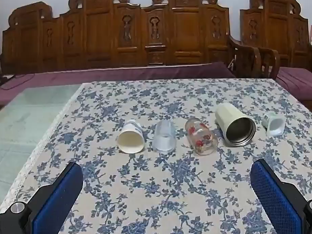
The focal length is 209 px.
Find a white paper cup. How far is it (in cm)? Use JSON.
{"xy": [131, 137], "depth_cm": 52.3}
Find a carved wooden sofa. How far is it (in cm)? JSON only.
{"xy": [117, 36], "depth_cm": 157.0}
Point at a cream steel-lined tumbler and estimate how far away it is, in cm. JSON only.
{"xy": [236, 124], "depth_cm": 56.4}
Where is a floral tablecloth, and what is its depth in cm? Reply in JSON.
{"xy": [167, 195], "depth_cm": 40.8}
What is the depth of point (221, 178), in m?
0.450
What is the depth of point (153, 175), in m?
0.469
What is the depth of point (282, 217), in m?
0.074
